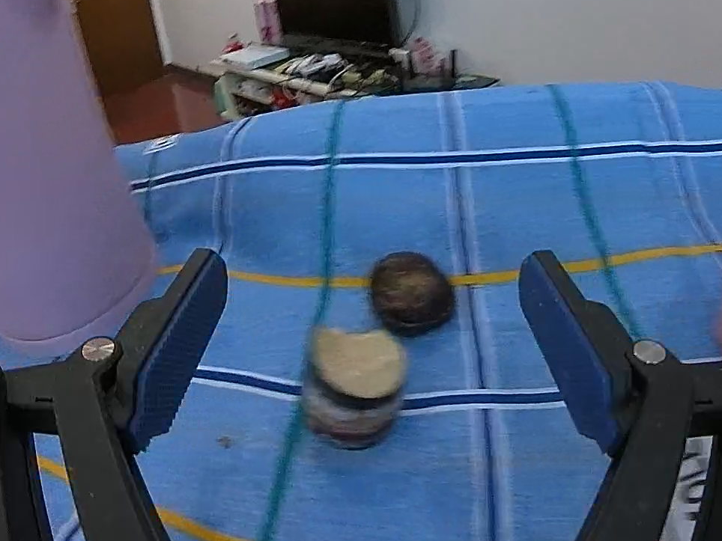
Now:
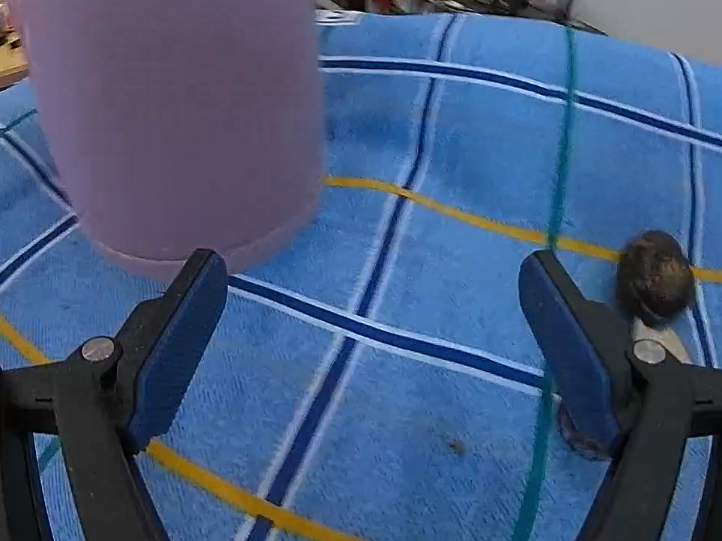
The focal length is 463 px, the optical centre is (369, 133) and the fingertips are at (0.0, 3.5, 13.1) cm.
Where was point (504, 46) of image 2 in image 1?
[279, 134]
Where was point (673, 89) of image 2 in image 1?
[433, 125]
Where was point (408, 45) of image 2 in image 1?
[207, 153]
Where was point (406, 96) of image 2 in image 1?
[208, 193]
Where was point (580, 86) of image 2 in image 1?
[341, 149]
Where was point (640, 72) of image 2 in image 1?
[400, 120]
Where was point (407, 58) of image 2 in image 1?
[205, 164]
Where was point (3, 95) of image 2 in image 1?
out of view
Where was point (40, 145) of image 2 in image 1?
out of view
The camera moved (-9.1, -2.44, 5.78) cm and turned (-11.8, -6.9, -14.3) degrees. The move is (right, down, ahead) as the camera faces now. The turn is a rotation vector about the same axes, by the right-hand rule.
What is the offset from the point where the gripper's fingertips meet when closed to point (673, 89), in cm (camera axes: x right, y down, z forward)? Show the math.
In image 1: (433, 125)
Lens distortion: too large to triangulate
Depth by eye ≈ 22.3 cm
Right of the camera ≈ 17.5 cm
Down from the camera ≈ -2.5 cm
Offset = (right, down, depth) − fingertips = (17.5, -2.5, 22.3) − (0.0, 3.5, 13.1) = (17.5, -6.0, 9.2) cm
Would the fingertips close on that exact spot? no
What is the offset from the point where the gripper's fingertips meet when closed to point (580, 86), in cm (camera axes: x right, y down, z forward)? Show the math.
In image 1: (341, 149)
Lens distortion: too large to triangulate
Depth by eye ≈ 22.9 cm
Right of the camera ≈ 11.3 cm
Down from the camera ≈ -2.5 cm
Offset = (right, down, depth) − fingertips = (11.3, -2.5, 22.9) − (0.0, 3.5, 13.1) = (11.3, -6.0, 9.8) cm
Would the fingertips close on that exact spot? no
